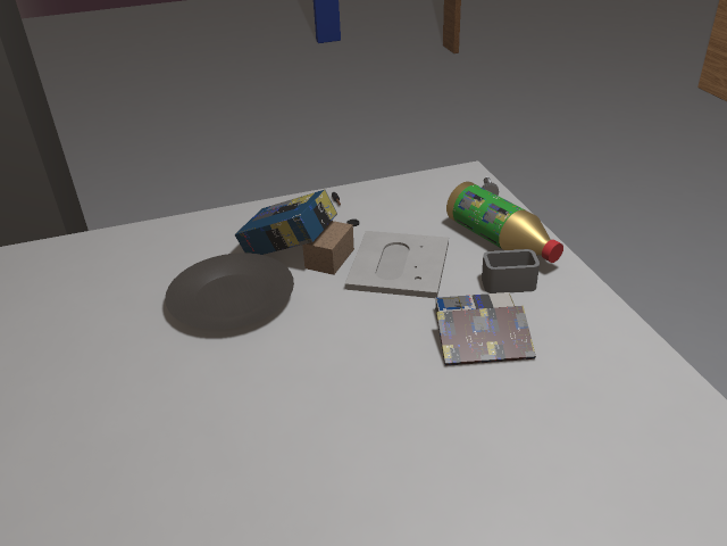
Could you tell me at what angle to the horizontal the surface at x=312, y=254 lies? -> 90 deg.
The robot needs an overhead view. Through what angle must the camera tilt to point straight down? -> 55 deg.
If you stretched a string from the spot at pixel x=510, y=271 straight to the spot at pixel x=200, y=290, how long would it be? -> 427 mm.
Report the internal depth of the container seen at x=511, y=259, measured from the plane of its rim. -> 36 mm.
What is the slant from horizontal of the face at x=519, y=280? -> 90 deg.
